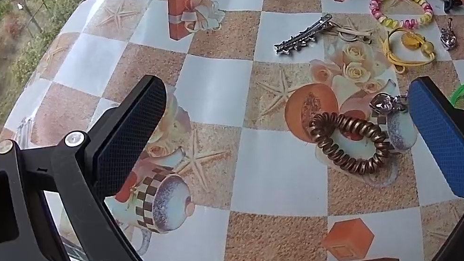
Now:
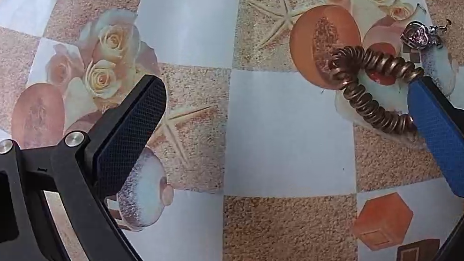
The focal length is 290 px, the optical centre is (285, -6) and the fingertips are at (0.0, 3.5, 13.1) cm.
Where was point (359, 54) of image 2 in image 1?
[332, 117]
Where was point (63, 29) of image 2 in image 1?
[118, 93]
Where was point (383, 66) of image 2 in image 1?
[350, 126]
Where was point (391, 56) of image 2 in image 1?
[357, 120]
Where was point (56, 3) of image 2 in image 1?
[113, 74]
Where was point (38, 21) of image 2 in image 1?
[97, 86]
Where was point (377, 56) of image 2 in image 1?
[346, 119]
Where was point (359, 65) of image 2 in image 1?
[333, 126]
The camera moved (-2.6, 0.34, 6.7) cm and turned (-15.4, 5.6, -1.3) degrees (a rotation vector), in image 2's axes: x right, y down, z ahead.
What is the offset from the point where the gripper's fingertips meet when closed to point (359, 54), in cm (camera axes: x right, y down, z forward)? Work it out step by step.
Match in image 1: (332, 117)
Lens distortion: large, but it mostly cancels out here
Corrected for the turn = (332, 117) rotated by (15.4, -5.6, 1.3) degrees = (299, 32)
Disparity in x = 299 - 359 = -60 px
Pixels from centre = 299 - 285 = 14 px
Depth = (focal length * move right - pixels from centre * move ahead) / disparity = (290 * (-2.6) - 14 * 6.7) / (-60) = (-754 - 93.8) / (-60) = -847.8 / (-60) = 14.1 cm
Right of the camera = (x - centre x) * depth / focal length = (359 - 285) * 14.1 / 290 = 3.6 cm
Down from the camera = (y - centre y) * depth / focal length = (54 - (-6)) * 14.1 / 290 = 2.9 cm
Offset = (right, down, depth) - fingertips = (3.6, 2.9, 14.1) - (0.0, 3.5, 13.1) = (3.6, -0.6, 1.0) cm
Between the fingers? maybe
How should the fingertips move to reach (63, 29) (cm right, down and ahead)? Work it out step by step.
Match in image 1: (118, 93)
Lens distortion: too large to triangulate
Depth: about 13.9 cm
Right of the camera: about -13.7 cm
Down from the camera: about 2.1 cm
Offset = (right, down, depth) - fingertips = (-13.7, 2.1, 13.9) - (0.0, 3.5, 13.1) = (-13.7, -1.4, 0.8) cm
Between the fingers? no
